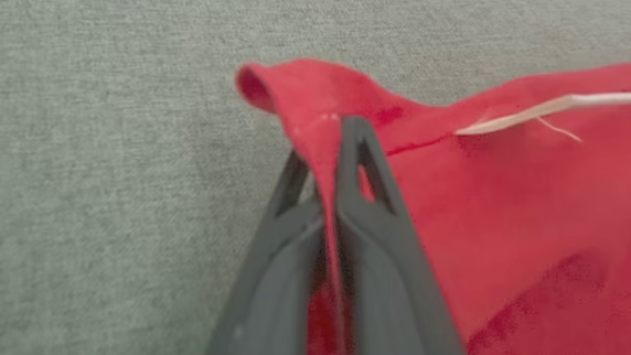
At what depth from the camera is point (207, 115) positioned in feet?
0.464

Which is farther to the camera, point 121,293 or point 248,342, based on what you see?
point 121,293

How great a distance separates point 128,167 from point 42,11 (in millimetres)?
59

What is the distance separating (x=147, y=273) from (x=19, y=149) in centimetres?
4.2

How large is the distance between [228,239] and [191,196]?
1.4cm

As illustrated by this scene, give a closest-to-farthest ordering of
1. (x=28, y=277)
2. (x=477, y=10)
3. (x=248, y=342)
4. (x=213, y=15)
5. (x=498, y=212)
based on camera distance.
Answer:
1. (x=248, y=342)
2. (x=28, y=277)
3. (x=498, y=212)
4. (x=213, y=15)
5. (x=477, y=10)

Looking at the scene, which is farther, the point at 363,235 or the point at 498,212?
the point at 498,212

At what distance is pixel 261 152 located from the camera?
0.140 meters

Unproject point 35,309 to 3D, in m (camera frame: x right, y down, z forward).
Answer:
(-0.053, 0.025, 0.103)

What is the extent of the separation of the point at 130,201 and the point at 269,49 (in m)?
0.069

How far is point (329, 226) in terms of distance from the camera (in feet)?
0.271

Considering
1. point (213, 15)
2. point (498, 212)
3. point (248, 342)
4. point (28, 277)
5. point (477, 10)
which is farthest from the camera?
point (477, 10)

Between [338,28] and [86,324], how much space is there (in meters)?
0.123

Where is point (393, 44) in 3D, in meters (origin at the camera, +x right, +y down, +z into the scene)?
(0.027, -0.047, 0.185)

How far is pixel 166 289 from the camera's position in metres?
0.113

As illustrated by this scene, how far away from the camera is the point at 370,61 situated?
175mm

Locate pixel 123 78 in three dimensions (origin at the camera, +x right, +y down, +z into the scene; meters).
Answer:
(-0.052, -0.026, 0.140)

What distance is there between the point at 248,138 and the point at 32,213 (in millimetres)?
54

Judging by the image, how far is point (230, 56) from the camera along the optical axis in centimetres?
15.7

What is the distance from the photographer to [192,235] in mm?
121

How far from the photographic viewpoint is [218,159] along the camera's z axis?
0.442 feet

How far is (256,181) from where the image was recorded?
0.135 metres
